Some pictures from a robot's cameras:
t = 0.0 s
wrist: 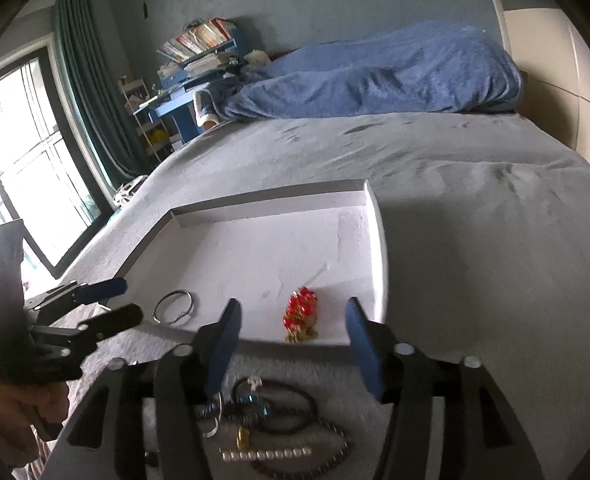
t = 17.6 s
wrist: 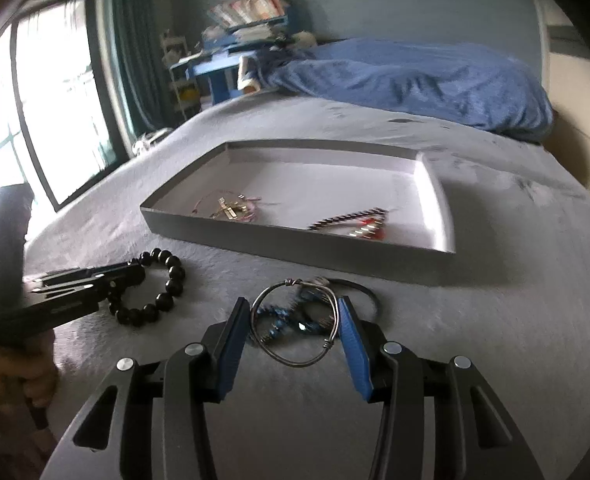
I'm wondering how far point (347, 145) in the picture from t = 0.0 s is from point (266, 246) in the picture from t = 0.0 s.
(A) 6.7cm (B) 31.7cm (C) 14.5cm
B

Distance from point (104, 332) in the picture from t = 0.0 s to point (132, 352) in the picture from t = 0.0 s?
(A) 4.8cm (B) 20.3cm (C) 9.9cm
C

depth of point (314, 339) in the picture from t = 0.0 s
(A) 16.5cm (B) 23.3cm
A

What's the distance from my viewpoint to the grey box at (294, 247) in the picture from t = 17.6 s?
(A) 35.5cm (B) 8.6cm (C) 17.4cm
C

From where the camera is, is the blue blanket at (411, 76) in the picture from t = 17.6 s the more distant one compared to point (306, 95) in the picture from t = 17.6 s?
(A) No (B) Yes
A

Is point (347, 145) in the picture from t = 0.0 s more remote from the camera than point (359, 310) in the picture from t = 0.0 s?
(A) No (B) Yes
B

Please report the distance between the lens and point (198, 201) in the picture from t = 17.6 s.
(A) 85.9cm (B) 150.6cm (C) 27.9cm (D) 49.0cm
C

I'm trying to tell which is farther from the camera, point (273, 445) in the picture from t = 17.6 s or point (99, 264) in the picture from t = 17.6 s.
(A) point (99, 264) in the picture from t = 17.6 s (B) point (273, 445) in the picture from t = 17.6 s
A

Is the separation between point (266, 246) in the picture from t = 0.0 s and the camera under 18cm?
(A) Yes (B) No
B

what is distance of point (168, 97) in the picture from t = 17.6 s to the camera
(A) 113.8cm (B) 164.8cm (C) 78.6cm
B

